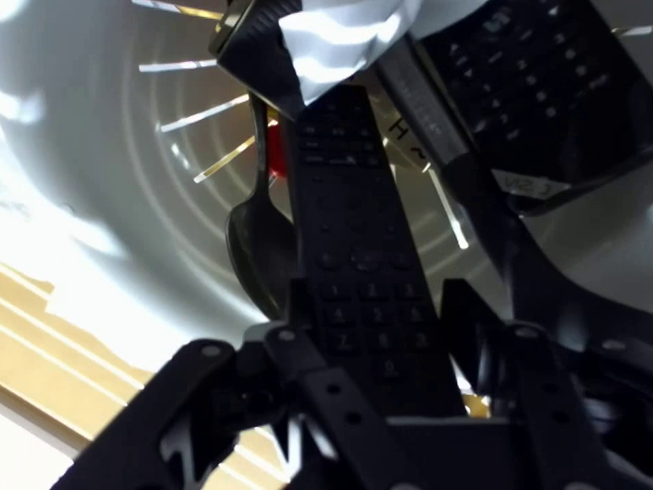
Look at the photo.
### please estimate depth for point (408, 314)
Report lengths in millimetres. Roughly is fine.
153mm

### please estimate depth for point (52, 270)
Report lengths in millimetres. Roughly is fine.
363mm

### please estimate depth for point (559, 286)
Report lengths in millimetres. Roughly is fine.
163mm

